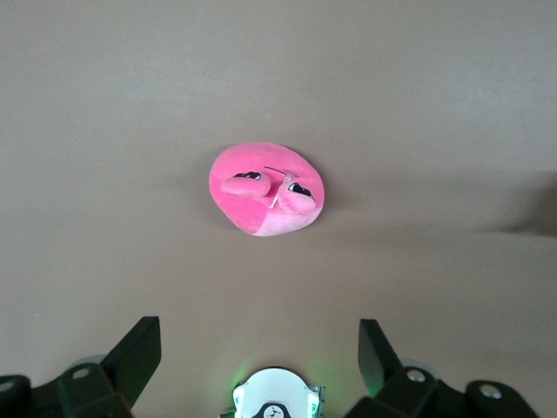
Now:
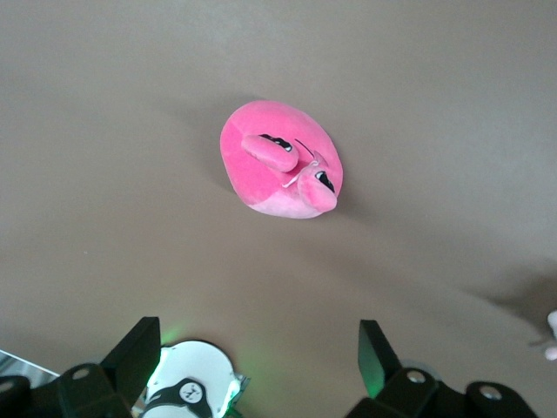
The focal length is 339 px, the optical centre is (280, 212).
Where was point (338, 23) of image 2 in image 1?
[265, 61]
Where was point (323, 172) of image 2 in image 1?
[295, 184]
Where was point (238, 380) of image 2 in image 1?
[315, 392]
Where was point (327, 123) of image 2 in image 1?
[292, 141]
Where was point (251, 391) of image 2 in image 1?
[331, 398]
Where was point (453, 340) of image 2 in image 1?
[491, 280]
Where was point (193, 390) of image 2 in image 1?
[275, 411]
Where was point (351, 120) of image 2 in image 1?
[310, 130]
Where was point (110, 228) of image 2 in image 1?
[156, 299]
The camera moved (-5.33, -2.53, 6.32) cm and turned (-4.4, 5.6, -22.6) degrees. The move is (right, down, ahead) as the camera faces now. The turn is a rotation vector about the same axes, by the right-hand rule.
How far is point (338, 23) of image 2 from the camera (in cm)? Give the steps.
In image 1: (265, 61)
Lens distortion: small
Without the rotation = (265, 61) rotated by (4.4, -5.6, 22.6) degrees = (298, 29)
Parallax in x = 298 - 338 = -40 px
Pixels from centre = 298 - 280 = 18 px
Depth = (focal length * move right - pixels from centre * move ahead) / parallax = (339 * (-5.33) - 18 * 6.32) / (-40) = (-1806.87 - 113.76) / (-40) = -1920.63 / (-40) = 48.0 cm
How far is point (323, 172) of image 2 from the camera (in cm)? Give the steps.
In image 1: (295, 184)
Lens distortion: small
Without the rotation = (295, 184) rotated by (4.4, -5.6, 22.6) degrees = (277, 160)
Parallax in x = 277 - 323 = -46 px
Pixels from centre = 277 - 280 = -3 px
Depth = (focal length * move right - pixels from centre * move ahead) / parallax = (339 * (-5.33) - (-3) * 6.32) / (-46) = (-1806.87 - (-18.96)) / (-46) = -1787.91 / (-46) = 38.9 cm
